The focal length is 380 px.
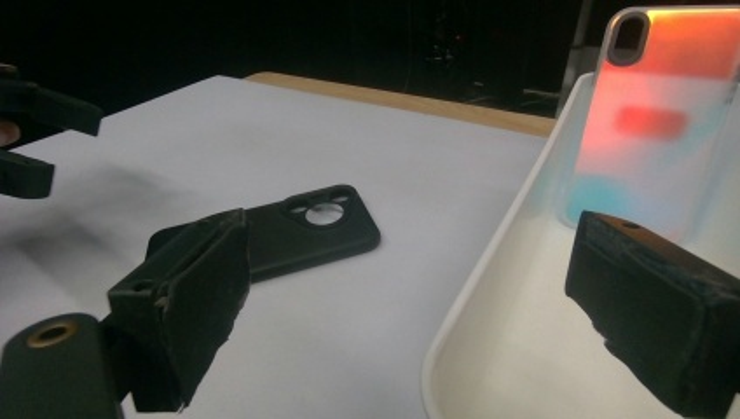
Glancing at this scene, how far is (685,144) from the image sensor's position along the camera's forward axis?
0.784 feet

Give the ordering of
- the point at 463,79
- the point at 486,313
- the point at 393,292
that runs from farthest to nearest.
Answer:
the point at 463,79
the point at 393,292
the point at 486,313

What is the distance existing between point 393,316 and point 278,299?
74mm

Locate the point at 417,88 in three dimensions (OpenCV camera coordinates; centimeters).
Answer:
(21.4, -52.3, 162.9)

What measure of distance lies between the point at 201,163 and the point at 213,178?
4.2 cm

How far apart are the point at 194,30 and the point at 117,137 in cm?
93.9

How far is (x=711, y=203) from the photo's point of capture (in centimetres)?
24.2

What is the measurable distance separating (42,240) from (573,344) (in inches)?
15.45

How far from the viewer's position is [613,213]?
25.6 cm

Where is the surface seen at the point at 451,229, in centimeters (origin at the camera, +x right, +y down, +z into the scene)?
(6.2, 1.5, 28.4)

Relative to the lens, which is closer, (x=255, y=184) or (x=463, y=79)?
(x=255, y=184)

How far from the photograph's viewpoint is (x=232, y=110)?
19.95 inches

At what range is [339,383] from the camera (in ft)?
0.635

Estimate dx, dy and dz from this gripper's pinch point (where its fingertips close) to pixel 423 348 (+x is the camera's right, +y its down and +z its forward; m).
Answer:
(0.021, 0.067, 0.093)

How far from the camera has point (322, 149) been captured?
401 mm

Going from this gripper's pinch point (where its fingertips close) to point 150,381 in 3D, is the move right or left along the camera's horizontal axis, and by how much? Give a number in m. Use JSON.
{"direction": "left", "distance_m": 0.047}

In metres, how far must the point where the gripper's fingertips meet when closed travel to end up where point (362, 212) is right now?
0.179

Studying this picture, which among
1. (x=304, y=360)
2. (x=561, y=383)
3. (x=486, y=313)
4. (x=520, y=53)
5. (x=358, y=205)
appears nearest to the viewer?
(x=486, y=313)

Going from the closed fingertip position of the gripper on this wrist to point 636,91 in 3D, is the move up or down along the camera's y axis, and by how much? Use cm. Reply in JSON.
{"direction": "up", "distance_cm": 8.4}

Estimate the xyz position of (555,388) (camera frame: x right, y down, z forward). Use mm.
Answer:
(90, 86, 181)

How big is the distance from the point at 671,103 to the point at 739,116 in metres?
0.035

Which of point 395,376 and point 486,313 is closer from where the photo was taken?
point 486,313

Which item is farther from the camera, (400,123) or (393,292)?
(400,123)

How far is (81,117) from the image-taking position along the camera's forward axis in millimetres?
292

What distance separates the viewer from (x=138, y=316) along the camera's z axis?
0.061m

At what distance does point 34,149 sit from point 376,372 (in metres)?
0.496

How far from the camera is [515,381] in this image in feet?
0.606
